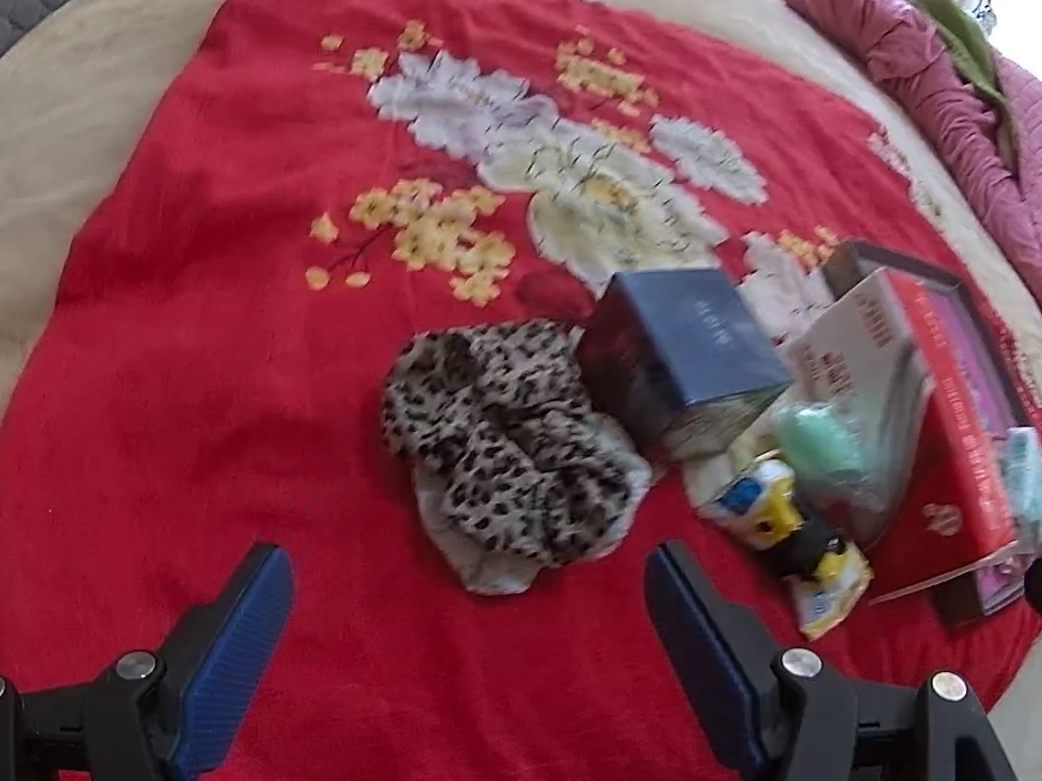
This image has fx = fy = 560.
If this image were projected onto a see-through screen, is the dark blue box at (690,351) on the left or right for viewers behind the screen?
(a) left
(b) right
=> a
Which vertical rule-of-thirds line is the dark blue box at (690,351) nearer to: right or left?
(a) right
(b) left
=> a
